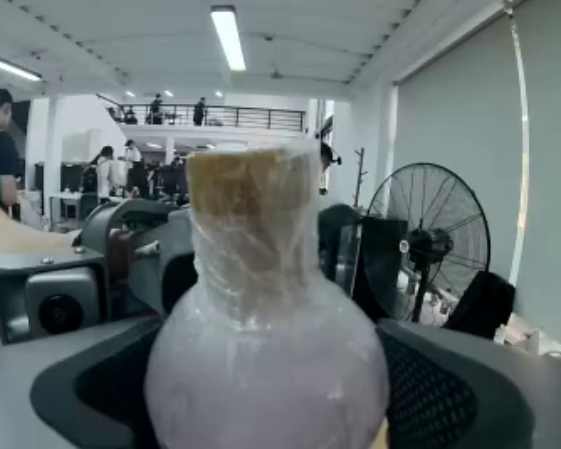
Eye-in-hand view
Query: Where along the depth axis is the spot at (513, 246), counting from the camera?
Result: ~1.3m.
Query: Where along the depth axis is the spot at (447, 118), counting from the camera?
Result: ~1.9m.
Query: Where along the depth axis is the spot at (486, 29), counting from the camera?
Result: ~1.3m.
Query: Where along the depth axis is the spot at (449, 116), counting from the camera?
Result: ~1.9m.
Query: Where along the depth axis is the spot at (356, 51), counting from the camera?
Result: ~2.8m.
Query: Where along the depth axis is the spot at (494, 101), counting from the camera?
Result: ~1.4m.
